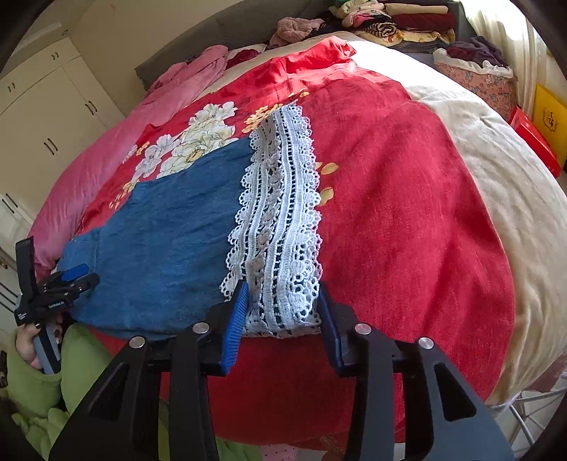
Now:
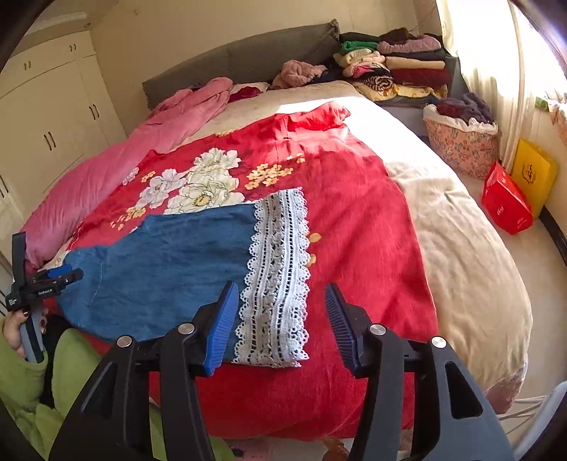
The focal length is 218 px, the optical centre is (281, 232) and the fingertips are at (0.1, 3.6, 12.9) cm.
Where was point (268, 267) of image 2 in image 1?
[264, 197]
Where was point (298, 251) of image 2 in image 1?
[302, 170]
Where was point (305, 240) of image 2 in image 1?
[309, 155]
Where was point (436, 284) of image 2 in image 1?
[499, 222]
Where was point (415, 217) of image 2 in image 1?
[455, 140]
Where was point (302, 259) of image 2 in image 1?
[308, 179]
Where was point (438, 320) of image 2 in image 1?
[512, 274]
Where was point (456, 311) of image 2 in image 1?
[530, 261]
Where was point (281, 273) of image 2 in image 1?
[280, 201]
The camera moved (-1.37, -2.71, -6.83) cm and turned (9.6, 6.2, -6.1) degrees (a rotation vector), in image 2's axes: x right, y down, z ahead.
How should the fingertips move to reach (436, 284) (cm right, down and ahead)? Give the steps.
In image 1: (499, 222)
Lens distortion: too large to triangulate
Depth ≈ 17.9 cm
Right of the camera ≈ 16.0 cm
Down from the camera ≈ 5.3 cm
Offset = (right, down, depth) - fingertips = (16.0, 5.3, 17.9) - (0.1, 3.6, 12.9) = (15.9, 1.7, 5.0) cm
Between the fingers? no
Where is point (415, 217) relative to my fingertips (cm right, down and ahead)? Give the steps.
In image 1: (455, 140)
Lens distortion: too large to triangulate
Depth ≈ 25.3 cm
Right of the camera ≈ 18.0 cm
Down from the camera ≈ -2.0 cm
Offset = (right, down, depth) - fingertips = (18.0, -2.0, 25.3) - (0.1, 3.6, 12.9) = (17.9, -5.6, 12.4) cm
Between the fingers? no
